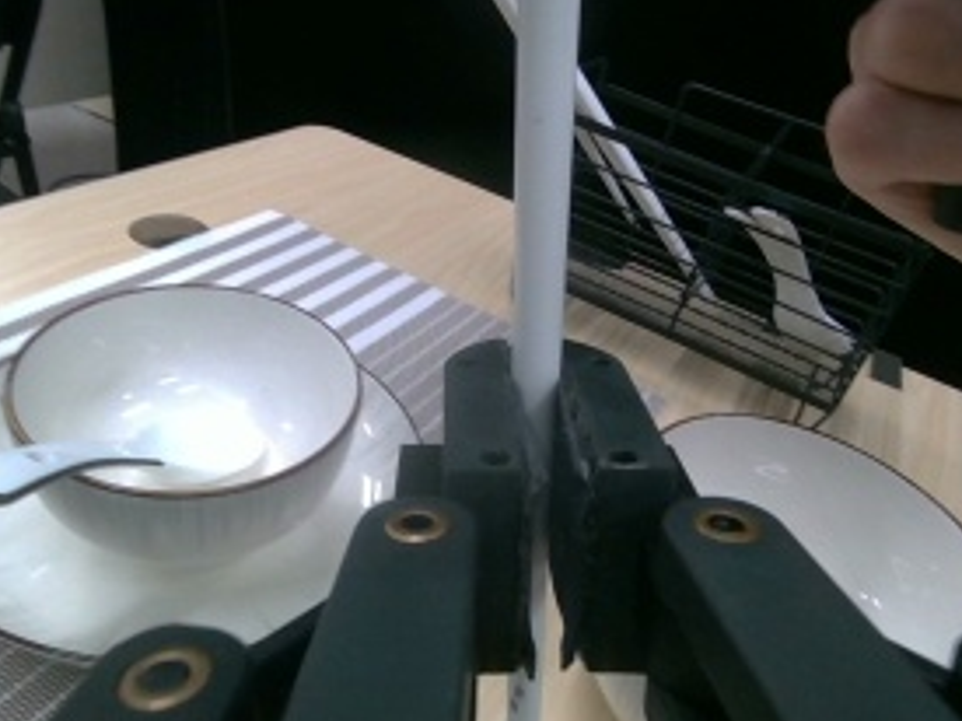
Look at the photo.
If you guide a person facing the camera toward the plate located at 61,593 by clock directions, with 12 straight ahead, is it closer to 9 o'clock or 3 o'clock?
3 o'clock.
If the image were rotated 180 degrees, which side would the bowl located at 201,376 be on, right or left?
Right.
